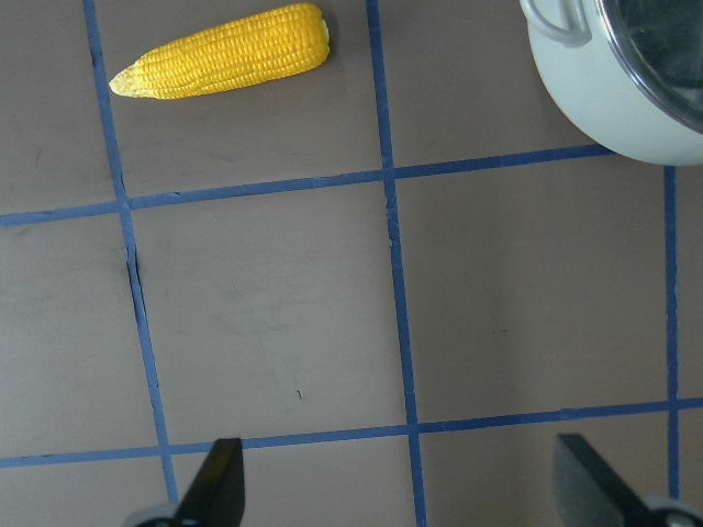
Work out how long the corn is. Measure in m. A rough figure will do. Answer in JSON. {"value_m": 0.19}
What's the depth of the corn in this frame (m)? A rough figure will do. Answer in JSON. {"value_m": 0.39}
